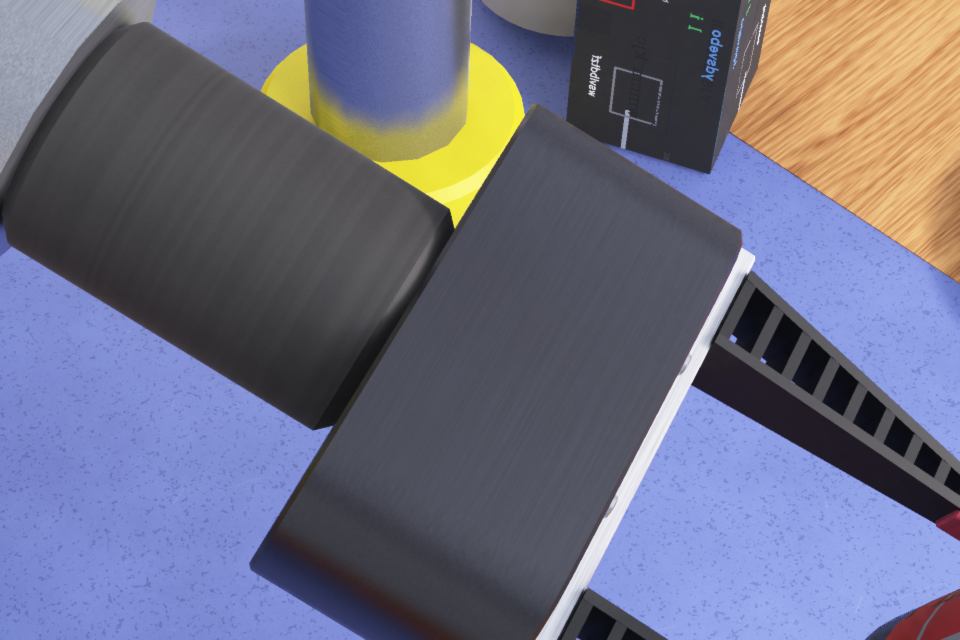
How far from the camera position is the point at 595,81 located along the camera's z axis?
764 mm

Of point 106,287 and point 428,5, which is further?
point 428,5

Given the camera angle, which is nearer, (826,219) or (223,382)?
(223,382)

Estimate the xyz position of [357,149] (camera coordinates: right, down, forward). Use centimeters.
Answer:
(-4.9, -6.8, 72.8)

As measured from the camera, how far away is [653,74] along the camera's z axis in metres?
0.749

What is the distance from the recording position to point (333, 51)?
695 millimetres

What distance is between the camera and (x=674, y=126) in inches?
30.12

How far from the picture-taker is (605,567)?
0.653 meters

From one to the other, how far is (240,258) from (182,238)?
1.1 cm

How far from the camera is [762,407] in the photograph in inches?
15.21

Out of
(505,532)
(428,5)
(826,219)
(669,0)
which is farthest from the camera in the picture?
(826,219)

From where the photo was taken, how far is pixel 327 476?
32.8 centimetres

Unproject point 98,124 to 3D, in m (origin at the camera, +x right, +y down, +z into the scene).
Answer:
(-0.071, -0.036, 0.340)

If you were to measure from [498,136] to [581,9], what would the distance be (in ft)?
0.200

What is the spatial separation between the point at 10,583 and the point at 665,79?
0.324 meters

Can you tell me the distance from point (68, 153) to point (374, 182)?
58 millimetres

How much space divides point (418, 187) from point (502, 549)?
403 mm

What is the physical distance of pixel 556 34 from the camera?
0.831 m

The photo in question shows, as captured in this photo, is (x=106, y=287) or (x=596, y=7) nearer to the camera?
(x=106, y=287)

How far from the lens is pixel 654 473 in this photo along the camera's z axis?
68.0 centimetres

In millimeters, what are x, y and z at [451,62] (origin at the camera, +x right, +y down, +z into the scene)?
(-11, -99, 704)

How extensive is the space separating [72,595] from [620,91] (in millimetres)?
303

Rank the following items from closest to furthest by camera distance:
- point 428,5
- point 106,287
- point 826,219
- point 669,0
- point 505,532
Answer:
1. point 505,532
2. point 106,287
3. point 428,5
4. point 669,0
5. point 826,219
